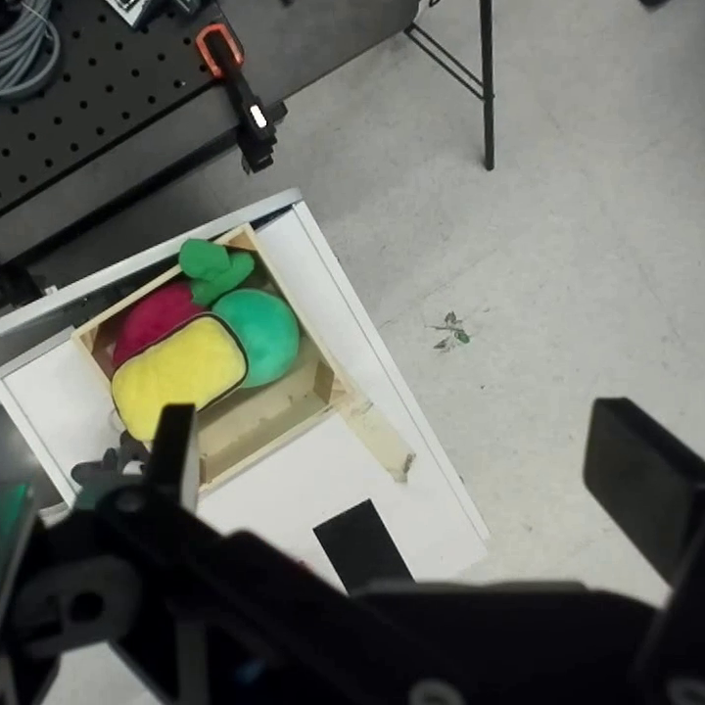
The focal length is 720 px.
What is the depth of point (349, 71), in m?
1.280
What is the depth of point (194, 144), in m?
0.610
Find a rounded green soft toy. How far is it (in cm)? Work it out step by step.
Position in the image: (256, 314)
Edges: (244, 289), (279, 377)
Size in the image = √((279 − 244)² + (377 − 289)²) = 95 px
Actual size ≈ 6.0 cm
Depth = focal length × actual size / size in the image = 720 × 6.0 / 95 = 45.5 cm
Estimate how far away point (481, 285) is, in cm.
134.0
